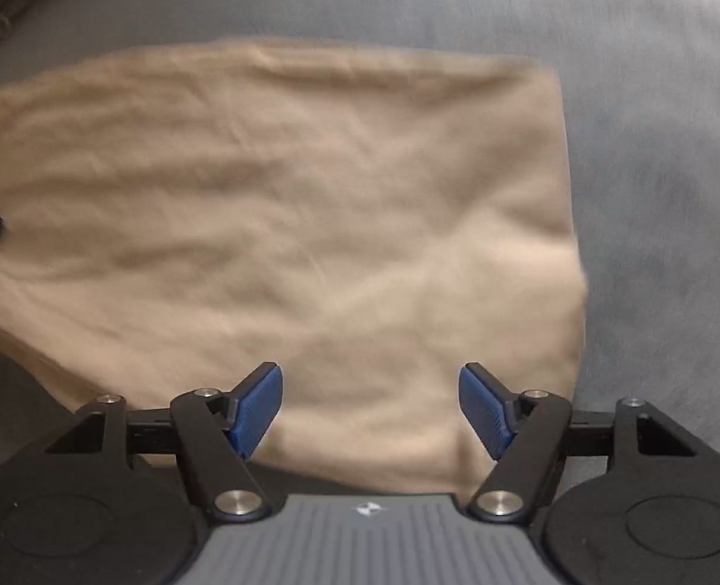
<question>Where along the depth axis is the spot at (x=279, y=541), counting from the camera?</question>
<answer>Approximately 52 mm</answer>
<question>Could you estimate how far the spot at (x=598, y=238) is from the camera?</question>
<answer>Approximately 208 mm</answer>
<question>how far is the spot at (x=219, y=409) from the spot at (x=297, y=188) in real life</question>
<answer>Approximately 141 mm</answer>
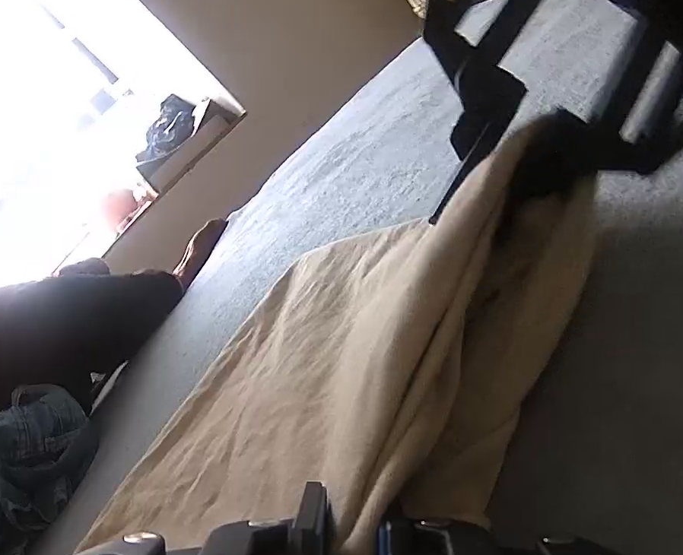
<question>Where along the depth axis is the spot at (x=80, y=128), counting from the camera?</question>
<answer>Approximately 2190 mm</answer>
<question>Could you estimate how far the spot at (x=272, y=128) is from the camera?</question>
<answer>Approximately 1810 mm</answer>
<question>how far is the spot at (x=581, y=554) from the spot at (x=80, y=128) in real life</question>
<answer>Approximately 2507 mm</answer>
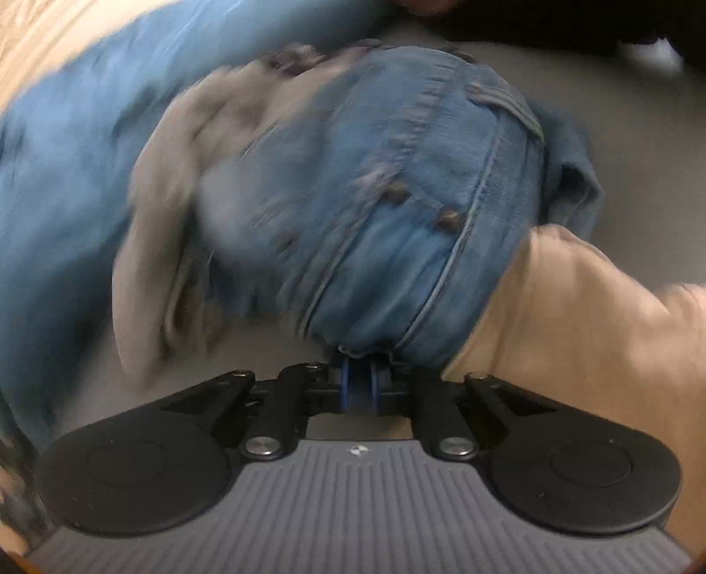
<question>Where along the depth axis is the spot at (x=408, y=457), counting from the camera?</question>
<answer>Approximately 59 mm</answer>
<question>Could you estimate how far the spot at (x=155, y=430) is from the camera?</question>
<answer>Approximately 60 mm</answer>
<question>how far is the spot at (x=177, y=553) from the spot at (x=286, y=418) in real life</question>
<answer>Approximately 41 mm</answer>
